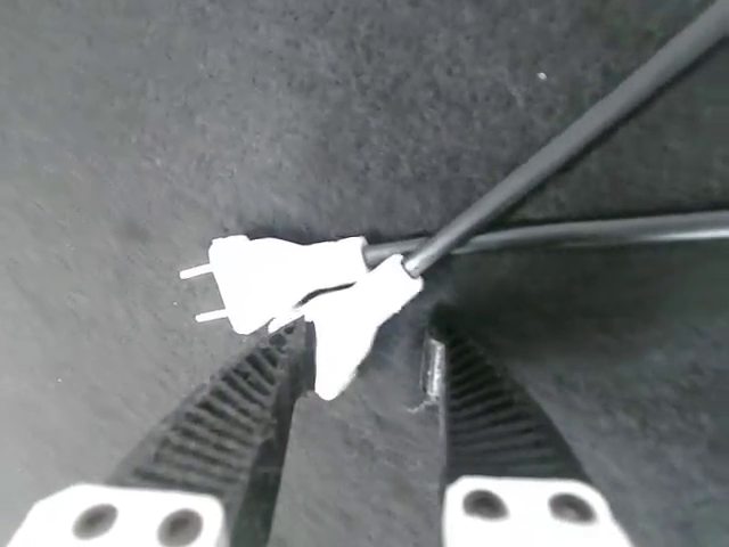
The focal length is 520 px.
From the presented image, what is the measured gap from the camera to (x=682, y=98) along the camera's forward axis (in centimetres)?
8.1

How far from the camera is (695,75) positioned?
0.079 metres

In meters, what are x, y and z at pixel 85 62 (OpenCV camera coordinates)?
(-0.078, -0.059, 0.149)

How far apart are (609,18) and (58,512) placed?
11.1 centimetres

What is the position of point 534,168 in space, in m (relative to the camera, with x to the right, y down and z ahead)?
(0.032, -0.018, 0.095)

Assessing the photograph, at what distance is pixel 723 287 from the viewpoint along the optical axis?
0.285ft

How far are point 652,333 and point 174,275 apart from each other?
0.131 m

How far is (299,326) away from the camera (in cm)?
12.2

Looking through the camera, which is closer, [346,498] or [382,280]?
[382,280]

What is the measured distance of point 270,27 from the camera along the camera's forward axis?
0.114 metres

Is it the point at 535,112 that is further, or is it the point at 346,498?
the point at 346,498

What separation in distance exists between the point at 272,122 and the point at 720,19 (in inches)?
3.45

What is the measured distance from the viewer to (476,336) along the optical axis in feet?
0.376

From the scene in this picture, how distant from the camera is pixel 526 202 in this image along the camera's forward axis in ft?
0.323

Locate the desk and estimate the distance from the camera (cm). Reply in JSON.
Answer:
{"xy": [137, 114], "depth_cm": 14.6}

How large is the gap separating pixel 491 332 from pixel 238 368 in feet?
0.178

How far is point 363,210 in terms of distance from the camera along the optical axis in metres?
0.118

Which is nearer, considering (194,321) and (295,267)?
(295,267)
